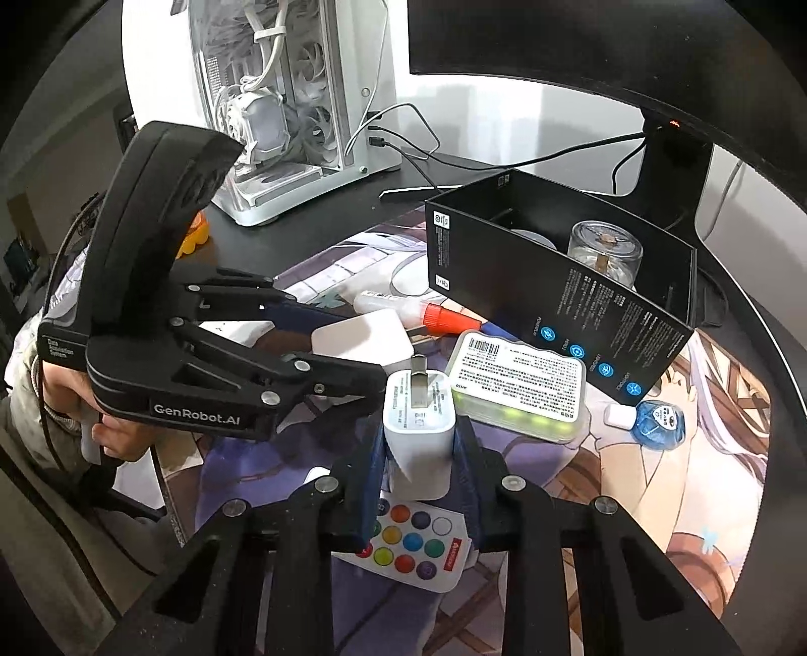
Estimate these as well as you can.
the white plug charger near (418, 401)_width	24 mm
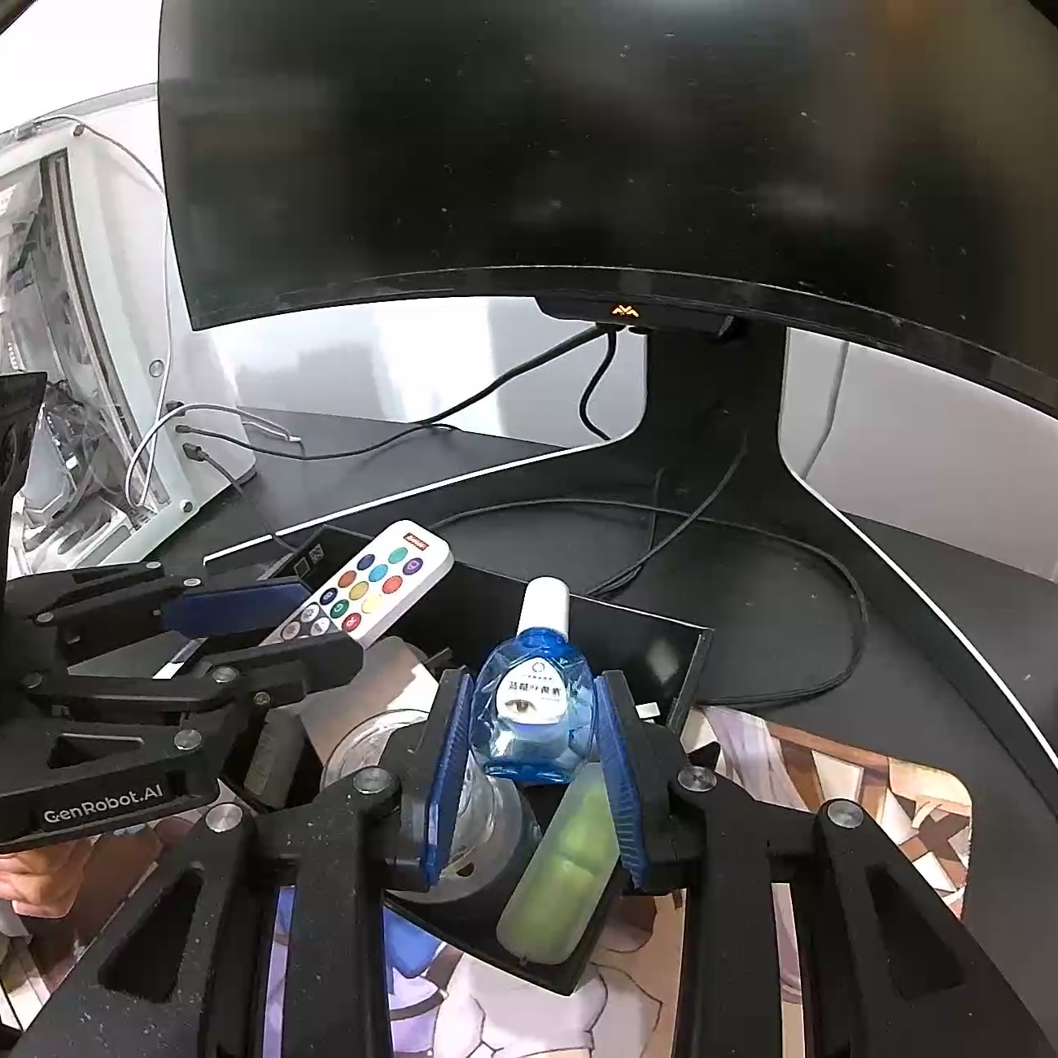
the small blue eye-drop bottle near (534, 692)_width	28 mm
